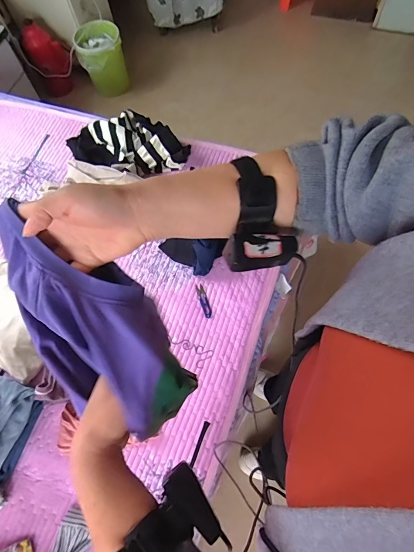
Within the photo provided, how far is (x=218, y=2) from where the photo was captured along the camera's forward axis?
7.056ft

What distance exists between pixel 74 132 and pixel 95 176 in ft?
0.877

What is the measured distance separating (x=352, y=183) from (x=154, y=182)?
170 mm

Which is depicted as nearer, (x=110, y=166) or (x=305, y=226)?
(x=305, y=226)

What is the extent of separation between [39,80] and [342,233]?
86.46 inches

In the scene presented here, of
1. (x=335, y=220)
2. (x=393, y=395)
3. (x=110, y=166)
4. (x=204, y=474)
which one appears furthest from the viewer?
(x=110, y=166)

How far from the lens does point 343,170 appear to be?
0.307 meters

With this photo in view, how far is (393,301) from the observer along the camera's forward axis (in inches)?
9.25

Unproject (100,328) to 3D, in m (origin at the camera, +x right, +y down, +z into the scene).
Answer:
(-0.101, 0.051, 0.320)

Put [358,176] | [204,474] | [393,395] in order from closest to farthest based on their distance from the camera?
[393,395]
[358,176]
[204,474]

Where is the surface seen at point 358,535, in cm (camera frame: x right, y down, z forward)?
(8.4, 14.4, 18.1)

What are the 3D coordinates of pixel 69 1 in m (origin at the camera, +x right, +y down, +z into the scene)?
(-0.673, -1.337, 1.777)

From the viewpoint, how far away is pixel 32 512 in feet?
2.414

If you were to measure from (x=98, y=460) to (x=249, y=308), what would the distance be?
2.114 ft

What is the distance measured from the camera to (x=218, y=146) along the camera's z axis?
1168mm

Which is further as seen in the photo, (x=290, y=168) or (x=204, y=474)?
(x=204, y=474)

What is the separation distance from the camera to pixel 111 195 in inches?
11.56

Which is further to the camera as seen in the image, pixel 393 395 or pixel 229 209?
pixel 229 209

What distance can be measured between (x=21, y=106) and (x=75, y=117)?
0.230 m

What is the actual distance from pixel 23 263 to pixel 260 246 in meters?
0.228

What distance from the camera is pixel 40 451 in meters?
0.789

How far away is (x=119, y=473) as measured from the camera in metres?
0.302

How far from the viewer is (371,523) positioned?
0.577ft
